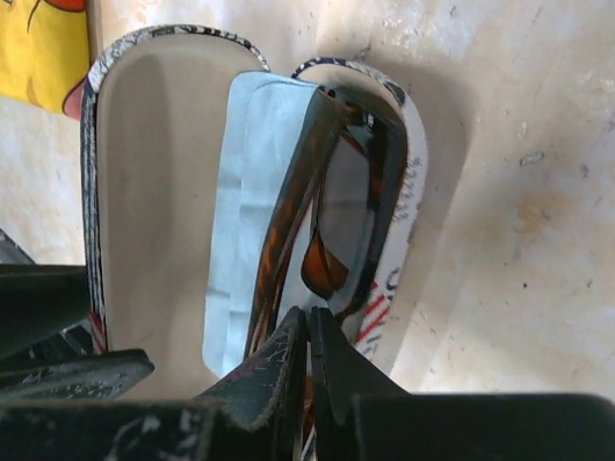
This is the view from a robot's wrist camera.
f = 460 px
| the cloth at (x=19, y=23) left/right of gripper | Left |
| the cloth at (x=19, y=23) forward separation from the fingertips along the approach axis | 15 cm |
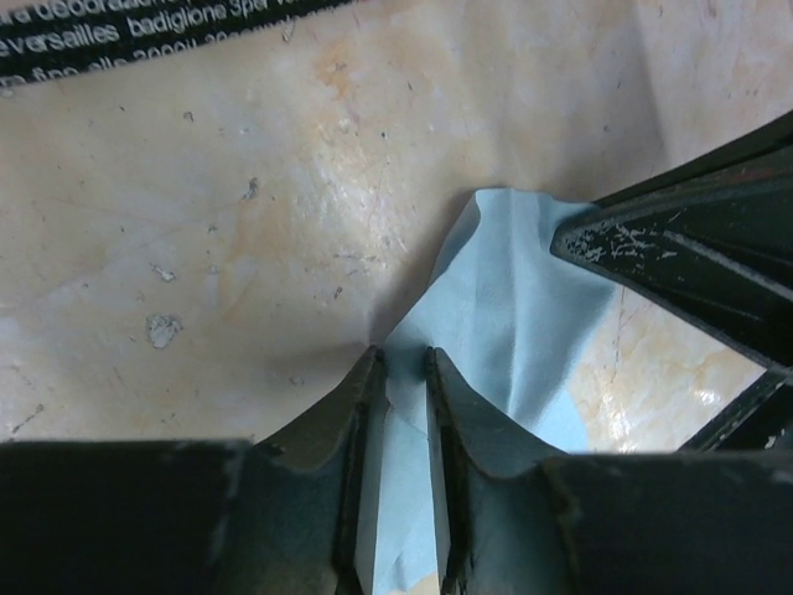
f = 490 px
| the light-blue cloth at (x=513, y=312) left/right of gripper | Right |
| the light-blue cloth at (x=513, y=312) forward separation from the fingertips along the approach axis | 3 cm |
